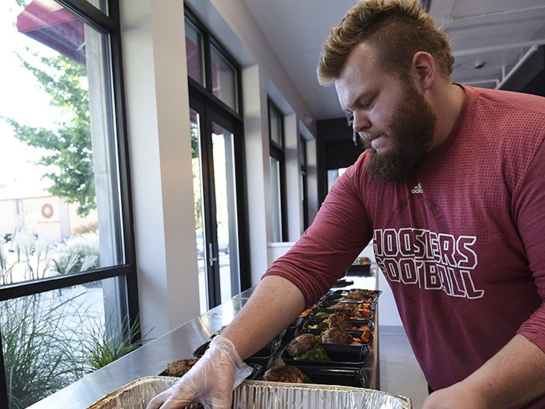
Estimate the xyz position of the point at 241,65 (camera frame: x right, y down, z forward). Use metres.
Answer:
(-0.30, -1.35, 3.82)

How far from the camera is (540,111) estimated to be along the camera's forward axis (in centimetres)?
69

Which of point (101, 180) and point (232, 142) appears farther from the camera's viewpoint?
point (232, 142)

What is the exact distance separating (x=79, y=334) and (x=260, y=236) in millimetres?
2302

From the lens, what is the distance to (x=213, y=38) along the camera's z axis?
10.7 ft

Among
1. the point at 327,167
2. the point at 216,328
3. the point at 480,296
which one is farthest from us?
the point at 327,167

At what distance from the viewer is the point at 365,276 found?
8.83ft

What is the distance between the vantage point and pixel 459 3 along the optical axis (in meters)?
3.23

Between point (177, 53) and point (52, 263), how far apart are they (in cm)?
127

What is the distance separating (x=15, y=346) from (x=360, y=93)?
1.56 m

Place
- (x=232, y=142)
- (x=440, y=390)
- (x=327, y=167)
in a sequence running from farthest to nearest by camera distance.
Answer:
(x=327, y=167) → (x=232, y=142) → (x=440, y=390)

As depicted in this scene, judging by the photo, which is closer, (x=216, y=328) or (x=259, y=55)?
(x=216, y=328)

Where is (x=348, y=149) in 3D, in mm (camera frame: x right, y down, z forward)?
(1539, -1107, 7895)

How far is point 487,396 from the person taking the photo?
541 millimetres

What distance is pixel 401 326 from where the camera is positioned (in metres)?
3.73

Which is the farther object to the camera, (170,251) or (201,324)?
(170,251)

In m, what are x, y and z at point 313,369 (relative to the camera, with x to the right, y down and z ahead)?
(0.09, 0.38, 0.90)

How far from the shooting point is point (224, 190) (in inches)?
142

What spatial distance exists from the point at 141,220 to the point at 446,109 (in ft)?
5.50

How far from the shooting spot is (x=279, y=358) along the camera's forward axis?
1073 mm

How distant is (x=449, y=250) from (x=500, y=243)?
10cm

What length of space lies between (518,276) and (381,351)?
2885mm

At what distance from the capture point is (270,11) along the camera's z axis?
3.50 m
